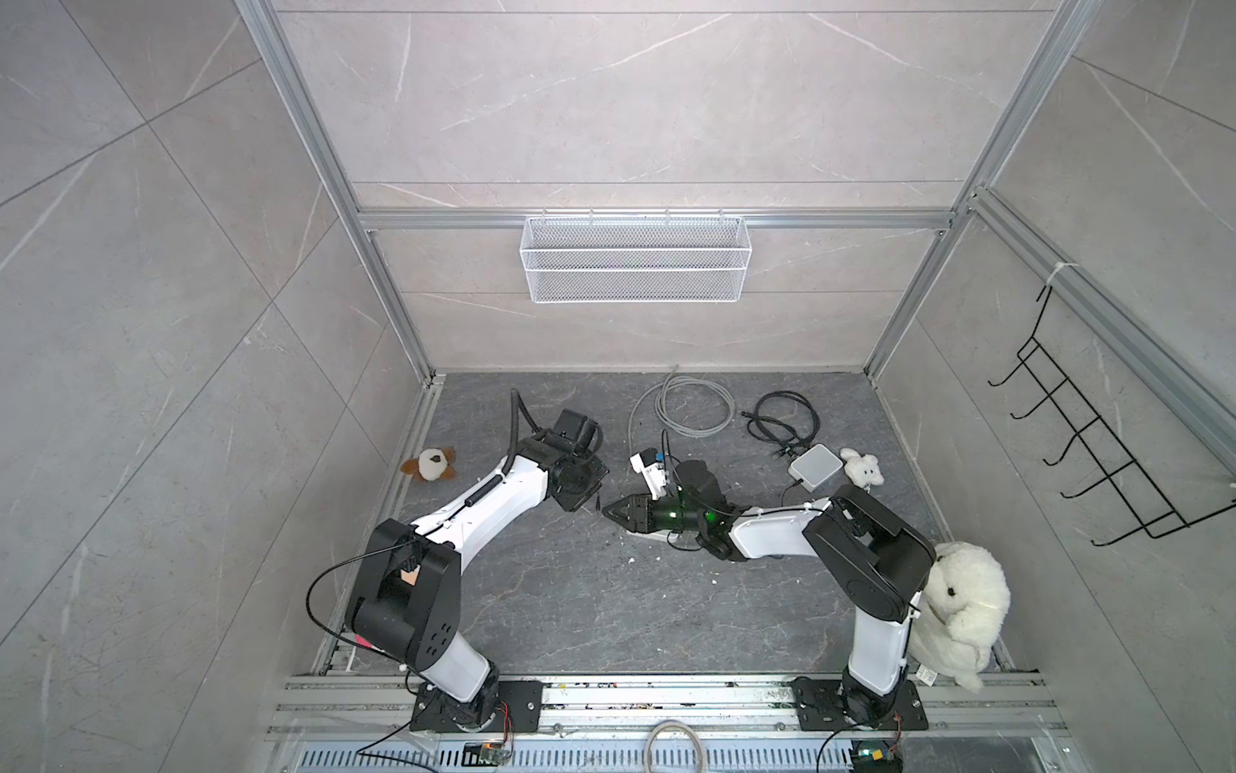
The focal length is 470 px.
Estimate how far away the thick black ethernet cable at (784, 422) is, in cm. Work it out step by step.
True span ≈ 17.0 cm
Edges: (760, 397), (809, 446)
Span in the image = √((809 - 760)² + (446 - 397)²) = 69 px
Depth = focal length · true span / span in the image = 470 · 17.0 / 69 = 115.8 cm
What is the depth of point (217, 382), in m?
0.638
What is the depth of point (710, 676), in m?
0.784
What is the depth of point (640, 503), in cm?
79.8
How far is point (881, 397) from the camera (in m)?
1.249
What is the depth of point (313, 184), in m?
0.850
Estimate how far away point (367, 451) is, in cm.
102.0
